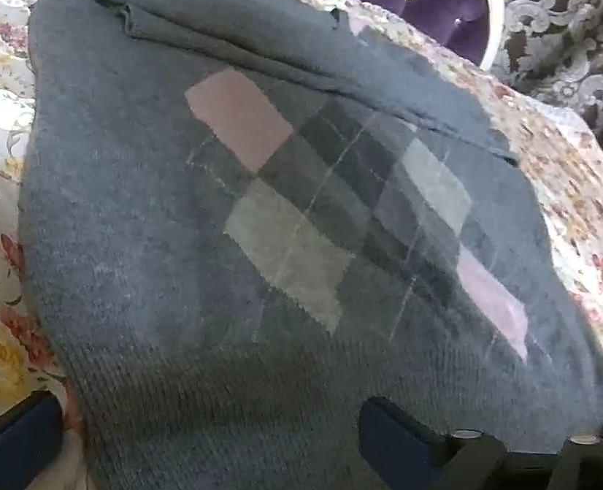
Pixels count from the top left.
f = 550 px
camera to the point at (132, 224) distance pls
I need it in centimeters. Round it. Roughly 19 centimeters.
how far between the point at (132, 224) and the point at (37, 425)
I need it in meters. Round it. About 0.09 meters, straight-line.
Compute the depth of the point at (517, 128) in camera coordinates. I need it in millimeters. Estimated at 654 millimeters.
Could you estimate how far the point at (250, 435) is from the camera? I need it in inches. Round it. Looks like 6 inches.
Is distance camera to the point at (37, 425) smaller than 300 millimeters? Yes.
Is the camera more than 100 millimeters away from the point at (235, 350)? Yes.
